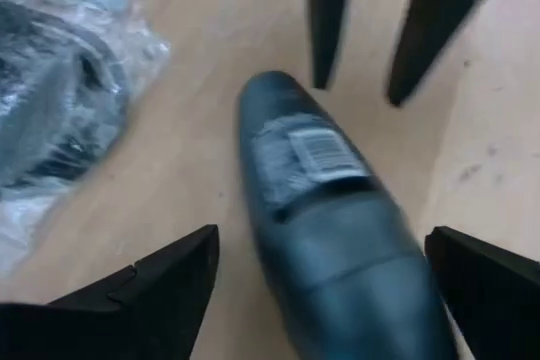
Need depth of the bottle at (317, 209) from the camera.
8.4 centimeters

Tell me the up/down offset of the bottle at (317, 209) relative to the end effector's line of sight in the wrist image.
up: 2.0 centimeters

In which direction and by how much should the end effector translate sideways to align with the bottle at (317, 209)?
left: 0.3 centimeters

